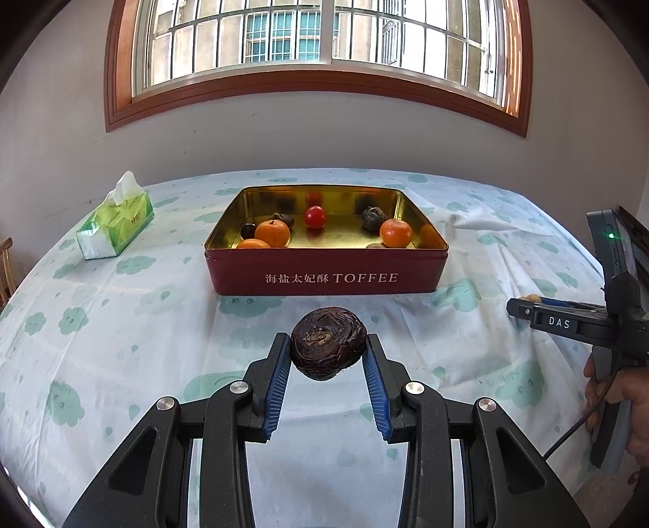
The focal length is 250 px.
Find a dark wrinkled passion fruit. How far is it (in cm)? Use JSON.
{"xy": [327, 343], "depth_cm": 10.7}
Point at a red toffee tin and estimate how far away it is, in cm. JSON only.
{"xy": [328, 278], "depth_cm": 22.4}
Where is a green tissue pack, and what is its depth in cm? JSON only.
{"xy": [115, 221], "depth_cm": 26.8}
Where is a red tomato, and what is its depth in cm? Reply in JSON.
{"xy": [315, 216], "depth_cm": 32.4}
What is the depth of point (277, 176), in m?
0.540
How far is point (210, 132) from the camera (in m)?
0.595
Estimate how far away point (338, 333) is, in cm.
11.1
